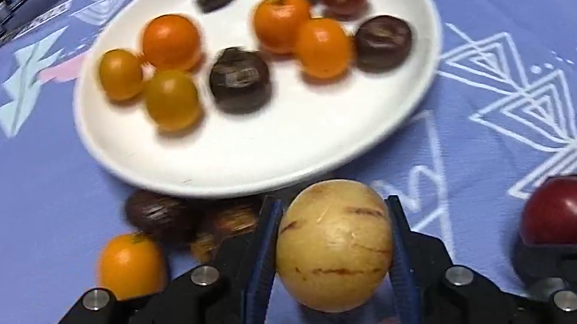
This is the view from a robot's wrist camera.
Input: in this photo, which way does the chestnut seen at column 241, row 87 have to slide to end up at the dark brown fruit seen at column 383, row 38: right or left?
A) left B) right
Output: B
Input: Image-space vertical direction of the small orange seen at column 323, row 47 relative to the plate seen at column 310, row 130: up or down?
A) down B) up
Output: B
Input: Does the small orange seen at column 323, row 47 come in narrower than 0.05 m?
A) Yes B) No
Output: A
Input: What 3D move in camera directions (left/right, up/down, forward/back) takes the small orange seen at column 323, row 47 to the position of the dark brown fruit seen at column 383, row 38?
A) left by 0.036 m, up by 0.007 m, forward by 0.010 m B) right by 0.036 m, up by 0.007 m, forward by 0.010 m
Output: B
